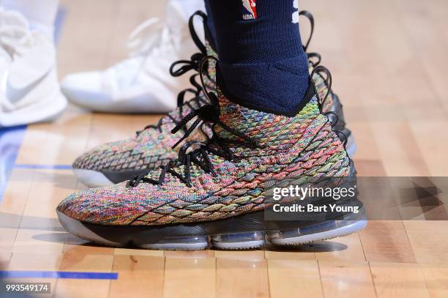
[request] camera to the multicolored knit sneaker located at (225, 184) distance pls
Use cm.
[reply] 119.4 centimeters
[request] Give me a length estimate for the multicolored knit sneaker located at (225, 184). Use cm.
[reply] 31.0 centimeters
